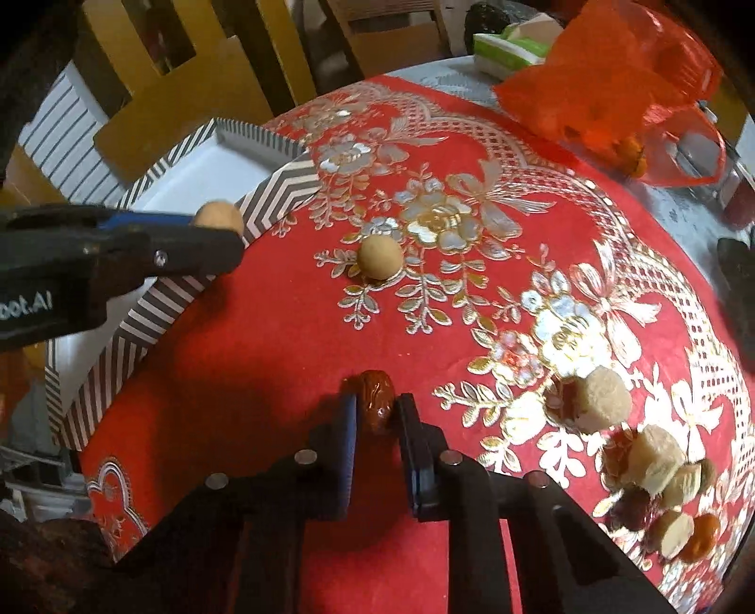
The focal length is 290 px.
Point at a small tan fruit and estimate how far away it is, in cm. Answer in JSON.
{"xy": [378, 256], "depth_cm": 14.4}
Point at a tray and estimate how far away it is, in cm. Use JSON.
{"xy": [239, 163], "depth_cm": 24.1}
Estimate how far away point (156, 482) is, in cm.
13.0
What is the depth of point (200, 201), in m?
0.23
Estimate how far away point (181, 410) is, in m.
0.15
